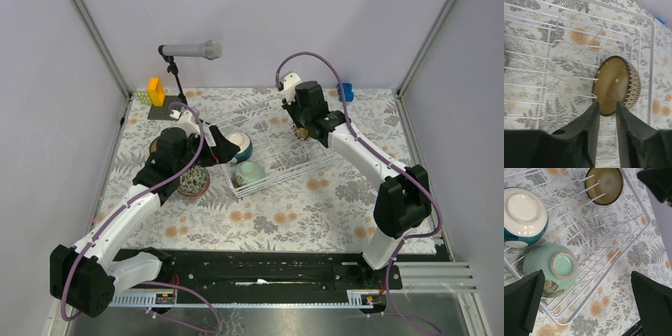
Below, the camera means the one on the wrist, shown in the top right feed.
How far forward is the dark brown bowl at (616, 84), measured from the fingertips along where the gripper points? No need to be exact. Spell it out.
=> Eleven centimetres
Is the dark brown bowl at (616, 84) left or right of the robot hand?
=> Right
